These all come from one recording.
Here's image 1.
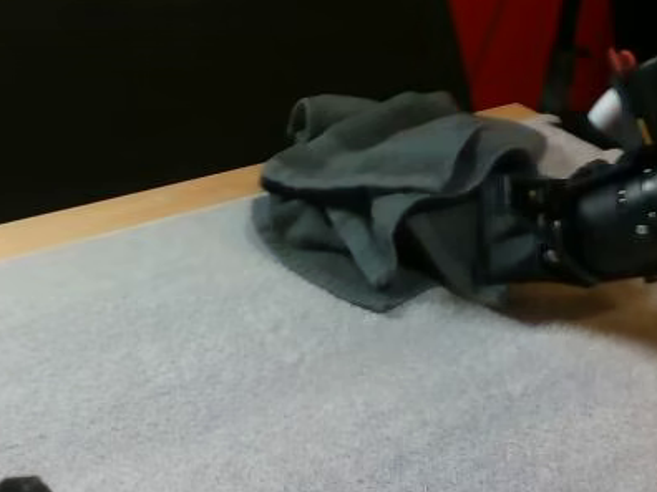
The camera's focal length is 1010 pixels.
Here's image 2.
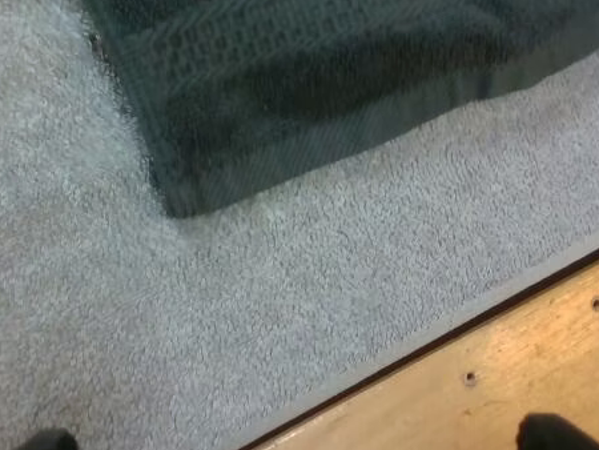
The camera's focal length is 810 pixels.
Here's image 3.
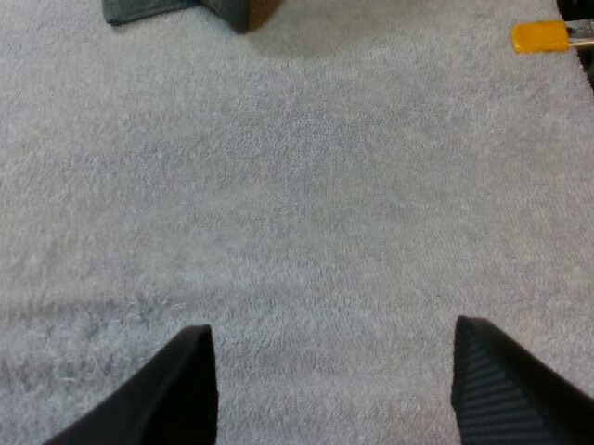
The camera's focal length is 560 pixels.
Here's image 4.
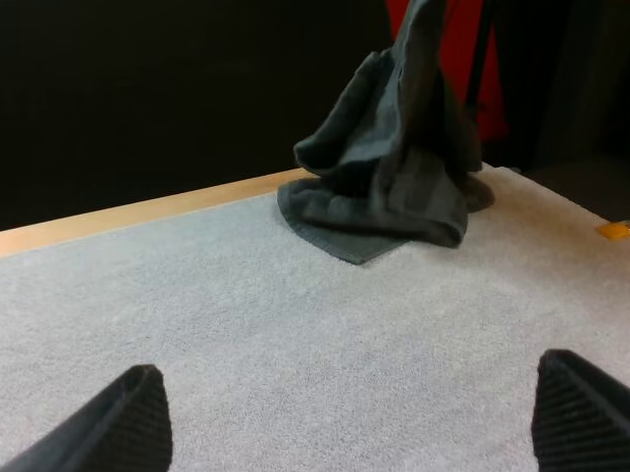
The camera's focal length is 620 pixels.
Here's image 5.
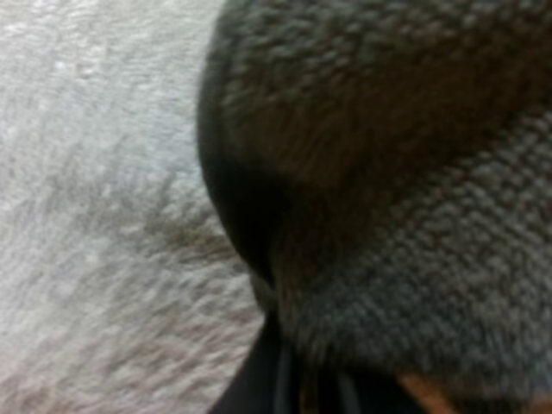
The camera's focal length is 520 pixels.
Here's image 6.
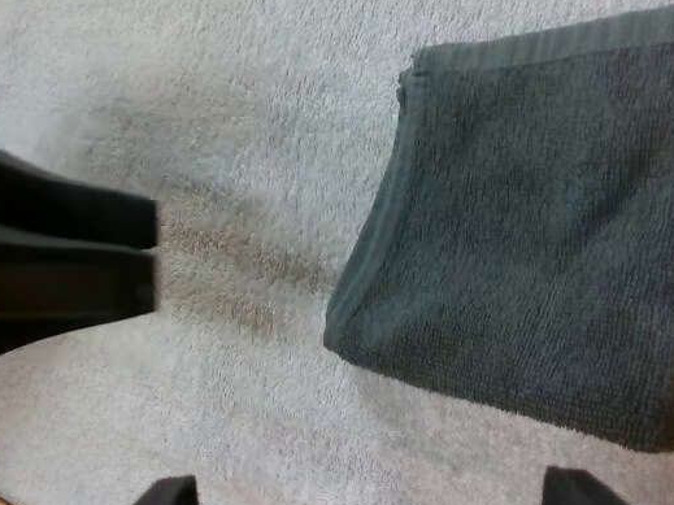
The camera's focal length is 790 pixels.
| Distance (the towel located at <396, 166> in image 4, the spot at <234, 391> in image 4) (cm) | 32.4 |
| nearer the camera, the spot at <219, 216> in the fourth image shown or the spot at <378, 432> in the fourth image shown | spot at <378, 432> in the fourth image shown |
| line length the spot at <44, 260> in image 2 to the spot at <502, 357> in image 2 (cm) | 18.2 |
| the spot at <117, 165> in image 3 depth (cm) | 29.0 |
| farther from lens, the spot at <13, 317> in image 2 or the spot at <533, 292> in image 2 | spot at <533, 292> in image 2 |
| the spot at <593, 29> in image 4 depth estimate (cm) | 117.4 |
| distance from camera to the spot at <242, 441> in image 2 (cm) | 29.2 |
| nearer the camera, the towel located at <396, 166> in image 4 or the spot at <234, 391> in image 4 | spot at <234, 391> in image 4 |
